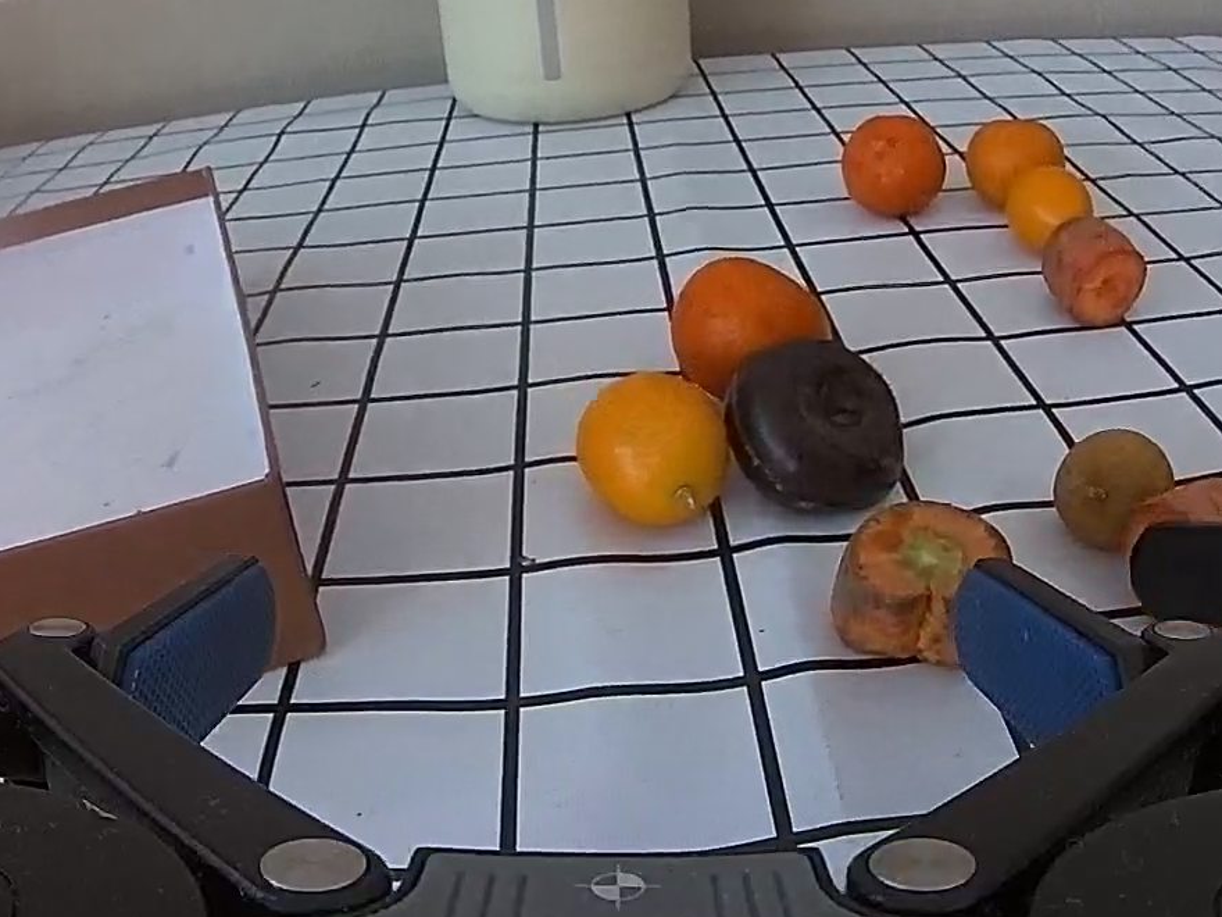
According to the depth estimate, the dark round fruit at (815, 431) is 0.224 m from the camera.
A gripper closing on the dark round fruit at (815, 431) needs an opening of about 0.041 m.
